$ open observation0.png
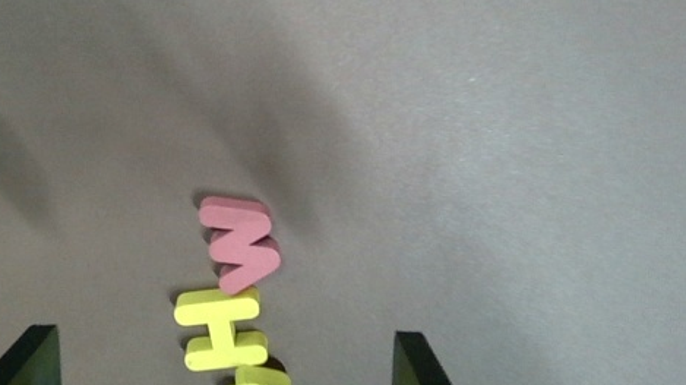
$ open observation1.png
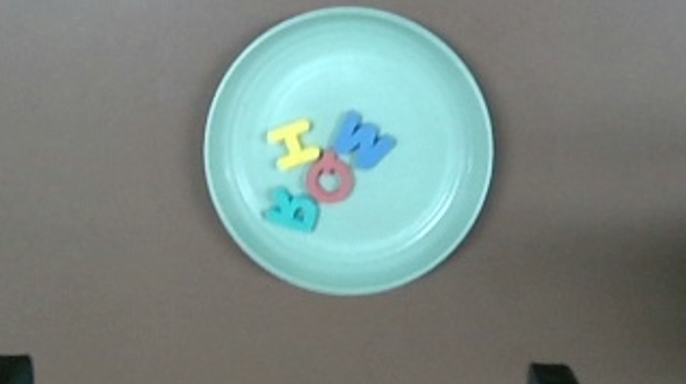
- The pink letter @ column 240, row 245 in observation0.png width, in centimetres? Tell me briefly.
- 2.2 cm or so.
